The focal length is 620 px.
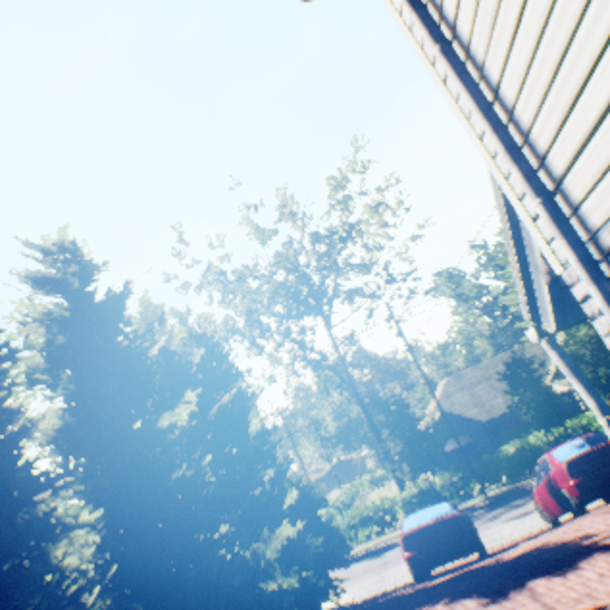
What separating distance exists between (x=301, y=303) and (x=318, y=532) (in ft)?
67.5

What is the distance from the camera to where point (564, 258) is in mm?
4022

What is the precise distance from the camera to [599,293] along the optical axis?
11.6 feet

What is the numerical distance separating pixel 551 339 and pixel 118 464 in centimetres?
951

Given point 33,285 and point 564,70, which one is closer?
point 564,70

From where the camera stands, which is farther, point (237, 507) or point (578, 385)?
point (237, 507)

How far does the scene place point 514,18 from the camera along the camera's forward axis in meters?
3.16

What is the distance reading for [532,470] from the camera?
39700 mm

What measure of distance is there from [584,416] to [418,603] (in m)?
30.5

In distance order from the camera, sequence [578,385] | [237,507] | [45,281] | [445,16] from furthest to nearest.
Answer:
[237,507] > [45,281] > [578,385] > [445,16]

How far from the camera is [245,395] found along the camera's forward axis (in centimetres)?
2362

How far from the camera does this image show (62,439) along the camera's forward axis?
11.9 metres

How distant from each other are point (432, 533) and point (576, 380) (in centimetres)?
1176

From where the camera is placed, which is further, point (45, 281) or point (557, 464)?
point (557, 464)

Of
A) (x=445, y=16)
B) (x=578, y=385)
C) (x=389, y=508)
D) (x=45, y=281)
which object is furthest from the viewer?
(x=389, y=508)

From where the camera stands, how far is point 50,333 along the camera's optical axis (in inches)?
528

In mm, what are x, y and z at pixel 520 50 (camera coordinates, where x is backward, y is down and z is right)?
(-3266, -1308, 1073)

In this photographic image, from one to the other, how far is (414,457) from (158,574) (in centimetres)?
2607

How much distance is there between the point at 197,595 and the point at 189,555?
110cm

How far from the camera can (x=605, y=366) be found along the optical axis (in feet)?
86.8

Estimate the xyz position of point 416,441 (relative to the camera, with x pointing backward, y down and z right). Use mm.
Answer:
(-36097, 7563, 5927)

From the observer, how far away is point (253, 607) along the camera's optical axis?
437 inches

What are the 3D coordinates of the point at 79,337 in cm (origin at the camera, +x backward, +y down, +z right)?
(-1264, 68, -486)
